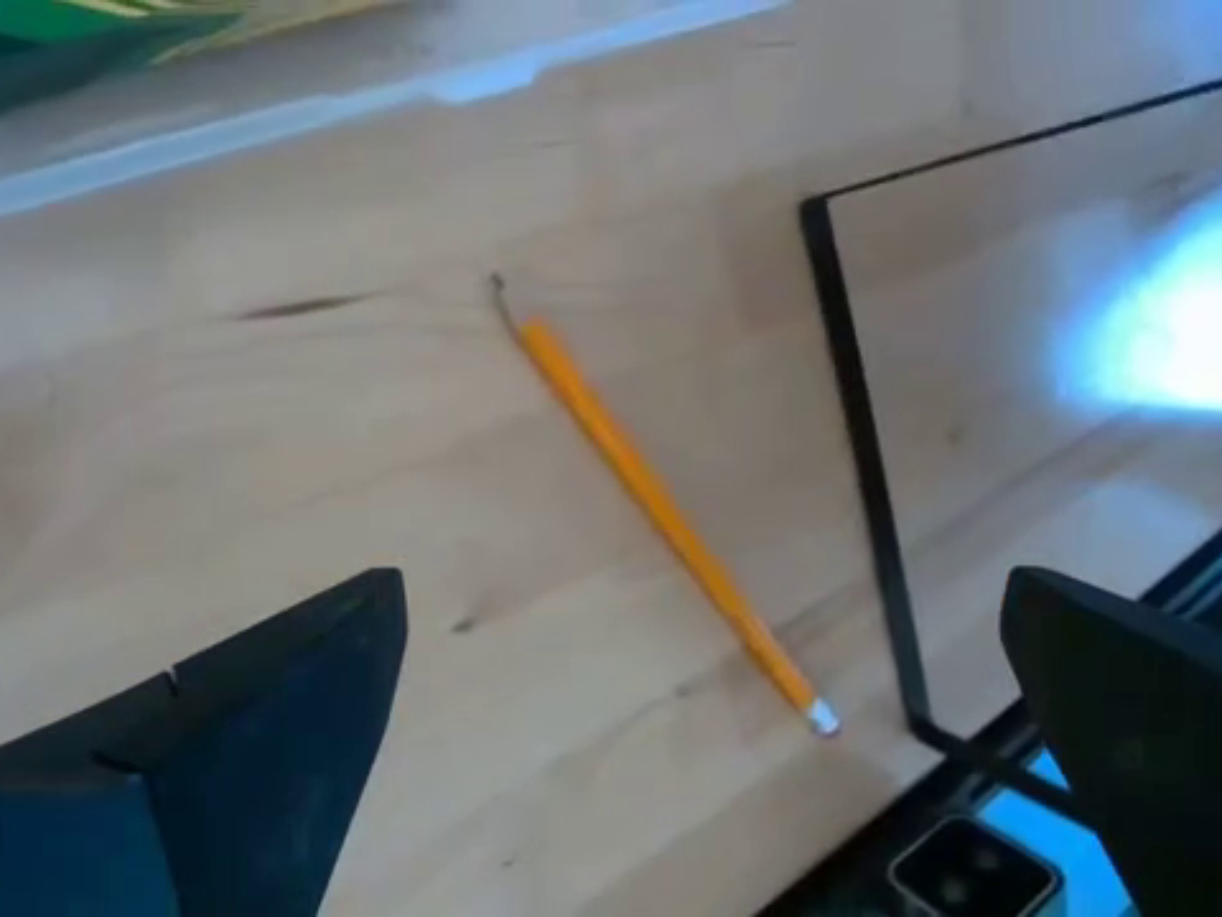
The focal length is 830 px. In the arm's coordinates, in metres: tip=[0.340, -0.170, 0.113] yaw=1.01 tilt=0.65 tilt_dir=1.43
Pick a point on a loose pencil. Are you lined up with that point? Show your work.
Loose pencil: pixel (663, 518)
Spot straight below the gripper: (393, 508)
Gap right in the picture: about 0.080 m
Gap up in the picture: about -0.009 m
Picture right, in the arm's axes = (cos(yaw), sin(yaw)) = (cos(1.01), sin(1.01)) = (0.532, 0.847)
Picture up, in the arm's axes = (-sin(yaw), cos(yaw)) = (-0.847, 0.532)
Move = gap right * picture right + gap up * picture up = 0.080 * (0.532, 0.847) + (-0.009) * (-0.847, 0.532) = (0.050, 0.063) m
Goal = tip + move = (0.340, -0.170) + (0.050, 0.063) = (0.390, -0.107) m
Distance to move = sqrt(0.050^2 + 0.063^2) = 0.080 m
Lined up (within 0.02 m)? 0.080 >= 0.02, so no
